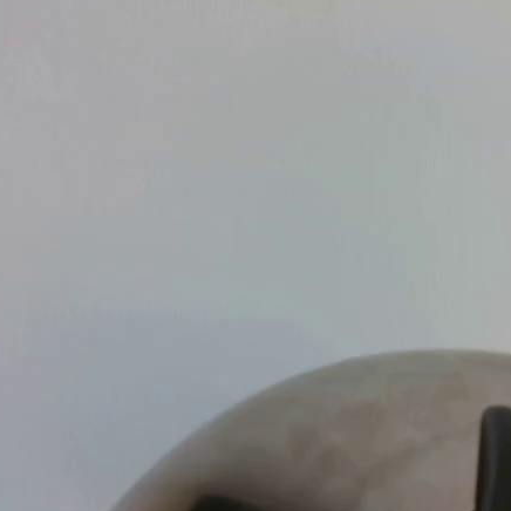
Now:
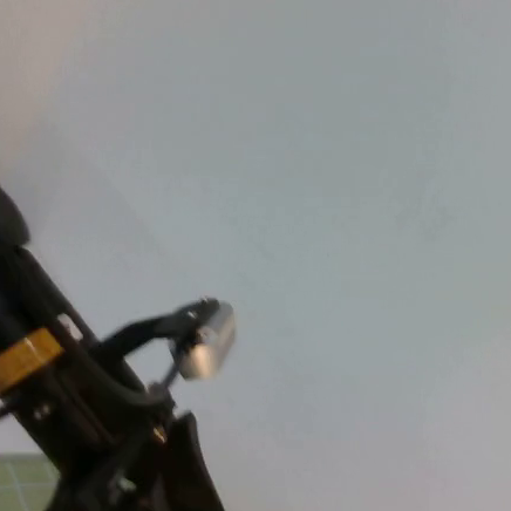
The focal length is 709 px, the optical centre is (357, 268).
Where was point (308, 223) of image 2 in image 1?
out of view
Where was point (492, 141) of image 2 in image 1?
out of view
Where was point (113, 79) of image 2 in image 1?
out of view
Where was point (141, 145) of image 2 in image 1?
out of view
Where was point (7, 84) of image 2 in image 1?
out of view
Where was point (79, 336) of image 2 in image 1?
moved
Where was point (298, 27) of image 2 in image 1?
out of view
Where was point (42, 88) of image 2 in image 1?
out of view
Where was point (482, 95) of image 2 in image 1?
out of view
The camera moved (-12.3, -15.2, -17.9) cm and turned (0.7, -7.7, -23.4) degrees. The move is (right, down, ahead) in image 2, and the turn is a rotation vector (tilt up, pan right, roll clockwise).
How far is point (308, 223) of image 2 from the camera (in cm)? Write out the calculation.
In image 1: out of view, so can't triangulate
Depth ≈ 82.6 cm
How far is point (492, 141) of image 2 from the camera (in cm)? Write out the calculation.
In image 1: out of view, so can't triangulate
Depth ≈ 71.3 cm
